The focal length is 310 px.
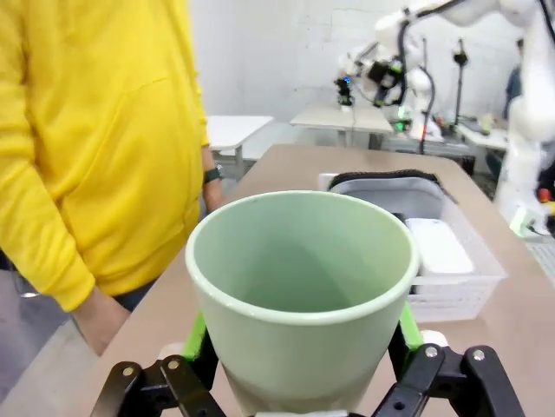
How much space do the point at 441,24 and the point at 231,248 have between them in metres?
3.339

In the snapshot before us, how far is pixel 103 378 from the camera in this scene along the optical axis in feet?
0.851

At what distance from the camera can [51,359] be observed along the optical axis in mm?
1047

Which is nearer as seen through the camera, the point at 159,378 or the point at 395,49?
the point at 159,378

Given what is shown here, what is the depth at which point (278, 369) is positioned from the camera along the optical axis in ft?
0.286

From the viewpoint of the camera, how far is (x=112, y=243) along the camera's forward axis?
425mm

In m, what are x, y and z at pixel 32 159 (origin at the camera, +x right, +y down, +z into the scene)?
(-0.308, -0.067, 0.305)

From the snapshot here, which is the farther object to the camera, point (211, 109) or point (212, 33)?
point (211, 109)

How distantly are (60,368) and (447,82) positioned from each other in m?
3.669

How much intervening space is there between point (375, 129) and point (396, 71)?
0.978 m

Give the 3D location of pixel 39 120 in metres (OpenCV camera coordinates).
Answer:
(-0.296, -0.115, 0.298)

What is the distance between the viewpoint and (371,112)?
2108 mm

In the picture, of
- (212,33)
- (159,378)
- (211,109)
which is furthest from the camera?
(211,109)

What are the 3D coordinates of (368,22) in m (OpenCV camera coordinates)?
(0.869, -1.836, 2.557)

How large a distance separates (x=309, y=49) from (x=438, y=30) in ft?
4.362

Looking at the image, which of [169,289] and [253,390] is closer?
[253,390]

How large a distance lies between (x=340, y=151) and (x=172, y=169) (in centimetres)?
58.0

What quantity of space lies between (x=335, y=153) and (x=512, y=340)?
70.9 centimetres

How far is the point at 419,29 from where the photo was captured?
2465 mm

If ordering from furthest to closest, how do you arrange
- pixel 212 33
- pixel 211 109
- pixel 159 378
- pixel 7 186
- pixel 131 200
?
pixel 211 109 → pixel 212 33 → pixel 131 200 → pixel 7 186 → pixel 159 378

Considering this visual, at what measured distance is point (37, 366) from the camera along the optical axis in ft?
3.261

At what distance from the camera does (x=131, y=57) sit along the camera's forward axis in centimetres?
36.6

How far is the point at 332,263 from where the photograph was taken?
0.478 ft
